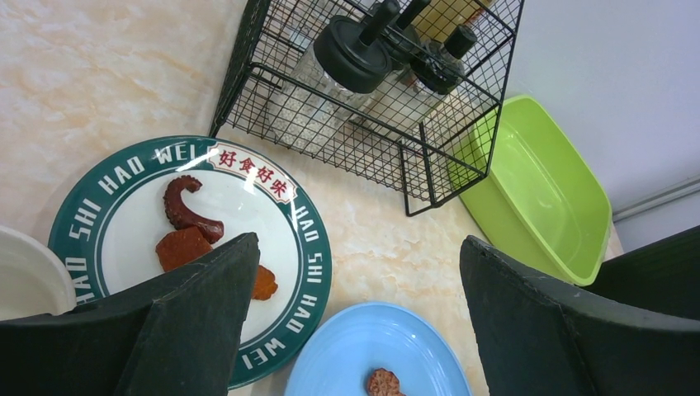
Along where the gripper points, the separation between its tips and the green-rimmed plate located at (110, 223) is 2.5 inches.
Weighing the white bowl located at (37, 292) against the blue plate located at (375, 337), the one closer to the hand is the white bowl.
Measured left/right from the fingertips, the green-rimmed plate located at (110, 223) sits 6.8 inches left.
